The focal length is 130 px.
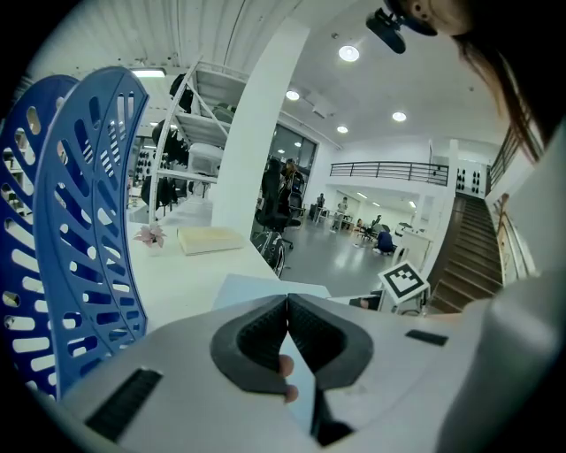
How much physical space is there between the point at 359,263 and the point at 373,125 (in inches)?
252.48

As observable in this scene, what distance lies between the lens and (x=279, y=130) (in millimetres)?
5924

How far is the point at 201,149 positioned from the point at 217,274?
3.167 feet

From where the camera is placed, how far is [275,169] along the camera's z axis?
5.163 ft

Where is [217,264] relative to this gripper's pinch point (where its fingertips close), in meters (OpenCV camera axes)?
(-0.212, 0.055, 0.261)

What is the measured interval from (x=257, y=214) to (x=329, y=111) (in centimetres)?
638.6

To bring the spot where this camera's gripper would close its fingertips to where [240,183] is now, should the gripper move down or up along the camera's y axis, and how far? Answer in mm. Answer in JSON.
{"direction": "up", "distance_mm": 313}

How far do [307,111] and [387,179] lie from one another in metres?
4.750

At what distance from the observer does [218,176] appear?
67.0cm

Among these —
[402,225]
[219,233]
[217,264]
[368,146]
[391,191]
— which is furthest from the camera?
[368,146]

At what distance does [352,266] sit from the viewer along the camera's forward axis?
200.2cm

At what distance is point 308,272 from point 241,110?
1.563 m

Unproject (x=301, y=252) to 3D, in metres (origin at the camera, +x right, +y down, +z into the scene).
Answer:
(0.252, 0.379, 2.037)

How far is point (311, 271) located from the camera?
1533mm

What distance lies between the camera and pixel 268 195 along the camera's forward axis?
1.680 metres

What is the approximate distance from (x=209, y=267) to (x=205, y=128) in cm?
116.2

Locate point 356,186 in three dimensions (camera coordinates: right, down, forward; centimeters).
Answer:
(349.4, -204.0, 588.8)

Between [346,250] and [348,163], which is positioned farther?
[348,163]

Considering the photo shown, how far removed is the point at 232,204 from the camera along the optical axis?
29.48 inches

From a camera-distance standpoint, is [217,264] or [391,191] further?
[391,191]

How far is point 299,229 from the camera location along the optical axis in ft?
11.963

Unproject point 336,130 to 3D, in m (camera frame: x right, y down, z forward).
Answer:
(2.704, -5.126, 5.842)

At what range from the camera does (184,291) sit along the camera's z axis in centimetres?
23.4

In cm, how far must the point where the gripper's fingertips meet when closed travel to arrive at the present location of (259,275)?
29.4

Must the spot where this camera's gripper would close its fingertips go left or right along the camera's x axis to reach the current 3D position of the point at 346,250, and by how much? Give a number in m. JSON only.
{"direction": "right", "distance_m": 1.357}

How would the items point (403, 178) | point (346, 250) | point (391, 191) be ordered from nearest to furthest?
point (346, 250), point (403, 178), point (391, 191)

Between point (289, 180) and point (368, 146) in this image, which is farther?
point (368, 146)
